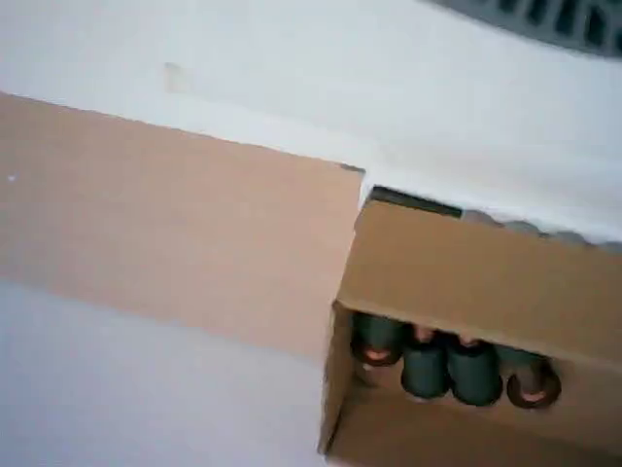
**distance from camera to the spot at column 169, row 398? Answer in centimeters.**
19.9 centimetres.

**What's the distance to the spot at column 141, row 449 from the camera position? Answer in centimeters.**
19.0 centimetres.

